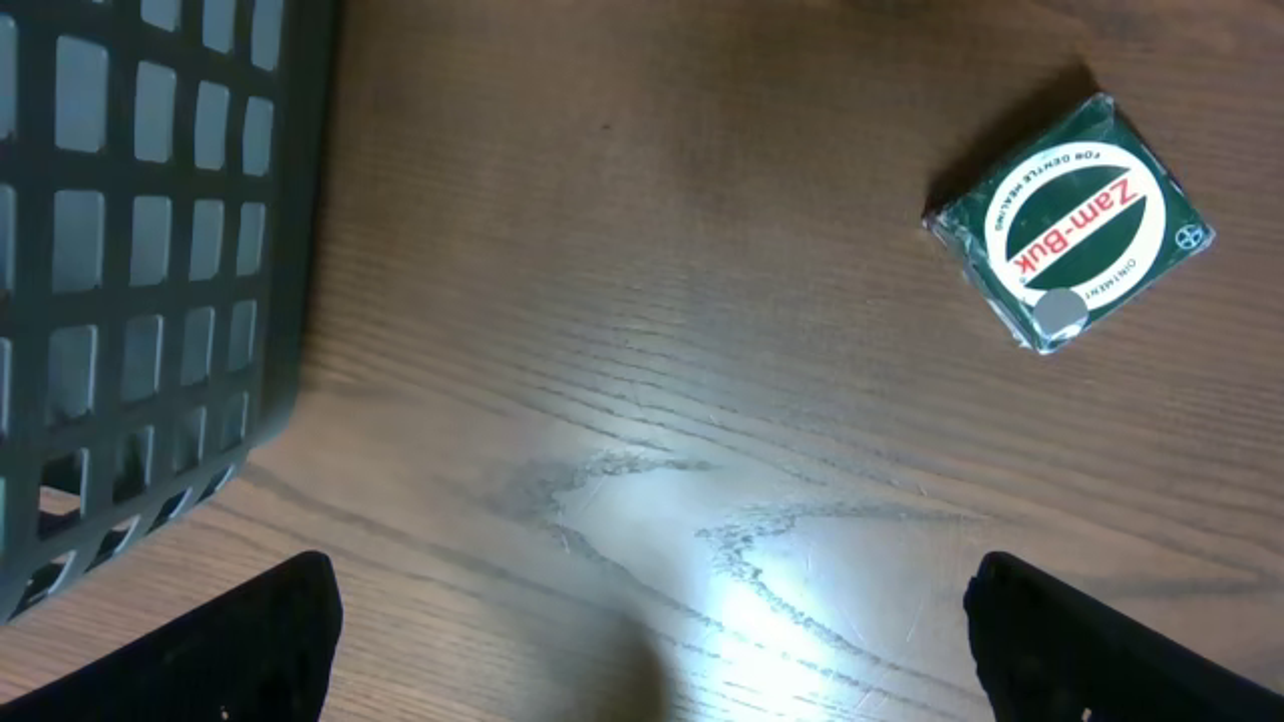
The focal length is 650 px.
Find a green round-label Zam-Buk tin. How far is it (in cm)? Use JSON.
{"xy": [1076, 223], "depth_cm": 21.4}
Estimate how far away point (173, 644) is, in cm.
6.6
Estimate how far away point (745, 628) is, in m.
0.285
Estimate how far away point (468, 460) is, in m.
0.294
